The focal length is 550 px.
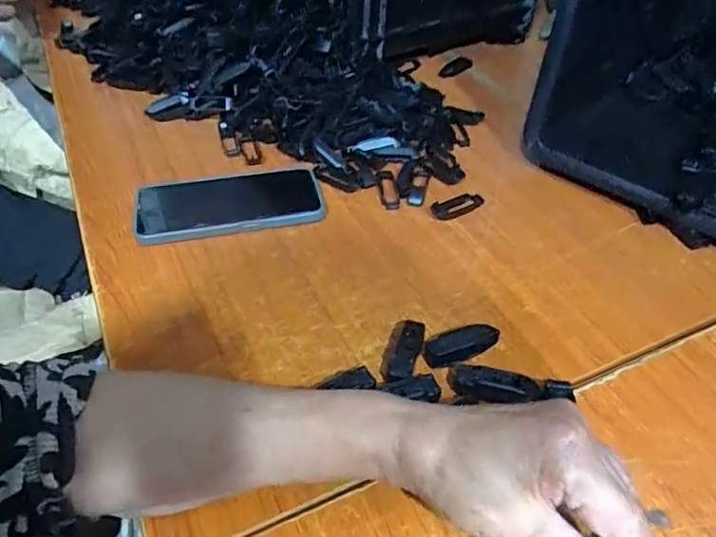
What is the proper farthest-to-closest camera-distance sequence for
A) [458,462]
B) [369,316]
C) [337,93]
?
1. [337,93]
2. [369,316]
3. [458,462]

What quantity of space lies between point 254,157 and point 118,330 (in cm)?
23.7

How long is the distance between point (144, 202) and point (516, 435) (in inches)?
15.09

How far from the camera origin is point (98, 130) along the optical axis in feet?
2.055

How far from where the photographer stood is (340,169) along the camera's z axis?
0.548 m

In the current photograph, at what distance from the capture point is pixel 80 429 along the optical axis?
28.0 centimetres

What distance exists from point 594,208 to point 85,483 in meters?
0.473

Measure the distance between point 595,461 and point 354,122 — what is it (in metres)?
0.429

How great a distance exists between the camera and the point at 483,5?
30.77 inches

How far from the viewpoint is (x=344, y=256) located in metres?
0.467

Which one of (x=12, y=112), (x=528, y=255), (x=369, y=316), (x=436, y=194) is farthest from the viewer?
(x=12, y=112)

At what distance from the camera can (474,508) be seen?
0.850 ft

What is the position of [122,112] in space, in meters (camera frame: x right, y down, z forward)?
(-0.274, -0.181, 0.643)

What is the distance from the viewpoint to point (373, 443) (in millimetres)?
279

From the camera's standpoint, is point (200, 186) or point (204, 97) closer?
point (200, 186)

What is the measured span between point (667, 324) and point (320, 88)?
0.404 m

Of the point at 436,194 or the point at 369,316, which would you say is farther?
the point at 436,194

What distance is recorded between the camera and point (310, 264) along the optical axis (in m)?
0.463

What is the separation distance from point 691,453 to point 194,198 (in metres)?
0.433

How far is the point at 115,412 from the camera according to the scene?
0.286 m

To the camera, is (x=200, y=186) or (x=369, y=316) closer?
(x=369, y=316)

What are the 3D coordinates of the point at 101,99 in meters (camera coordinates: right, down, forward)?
(-0.306, -0.202, 0.660)

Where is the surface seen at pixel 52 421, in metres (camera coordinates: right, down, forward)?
(-0.150, 0.075, 0.272)
